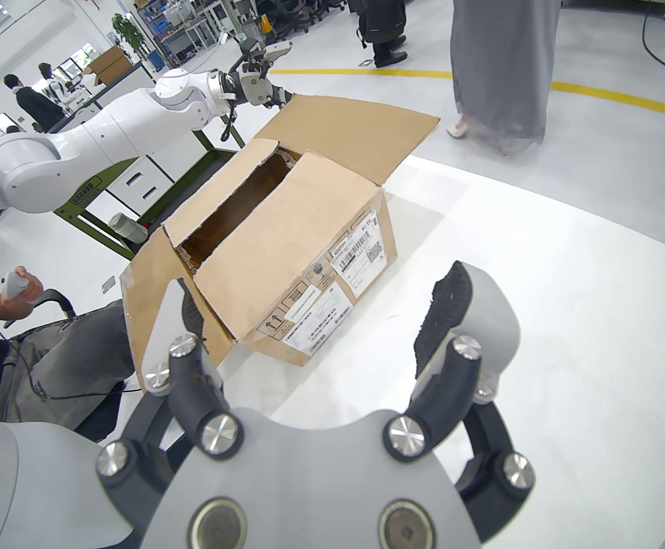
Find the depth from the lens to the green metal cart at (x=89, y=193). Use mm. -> That's 711 millimetres.
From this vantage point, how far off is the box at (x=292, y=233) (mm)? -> Approximately 288 millimetres.
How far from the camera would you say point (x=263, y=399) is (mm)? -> Depth: 382 millimetres.
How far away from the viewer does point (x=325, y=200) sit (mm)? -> Point (x=325, y=200) sits about 293 millimetres away.
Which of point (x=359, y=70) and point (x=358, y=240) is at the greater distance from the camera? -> Point (x=359, y=70).
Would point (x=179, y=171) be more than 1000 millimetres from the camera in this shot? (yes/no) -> yes
